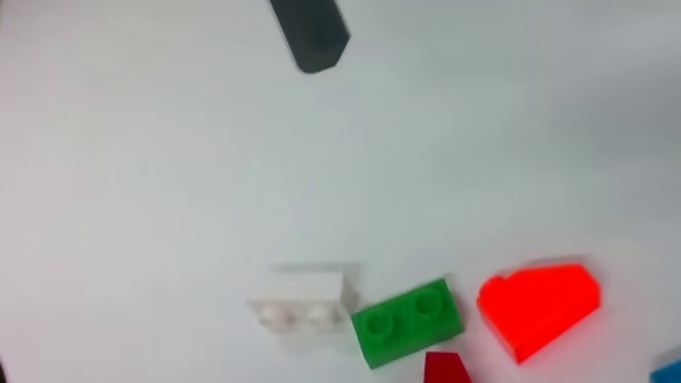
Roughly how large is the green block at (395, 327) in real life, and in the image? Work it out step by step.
True size ≈ 3.0 cm
Edge pixels: (359, 342), (455, 304)
Size in the image = sqrt((455 - 359)^2 + (342 - 304)^2) = 103 px
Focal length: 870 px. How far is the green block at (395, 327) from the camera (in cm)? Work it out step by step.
Depth = focal length * true size / size in the image = 870 * 3.0 / 103 = 25.3 cm
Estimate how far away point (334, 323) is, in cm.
26.6
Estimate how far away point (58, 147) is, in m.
0.325
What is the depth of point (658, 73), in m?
0.294
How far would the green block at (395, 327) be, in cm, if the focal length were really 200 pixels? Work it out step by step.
Depth = focal length * true size / size in the image = 200 * 3.0 / 103 = 5.8 cm
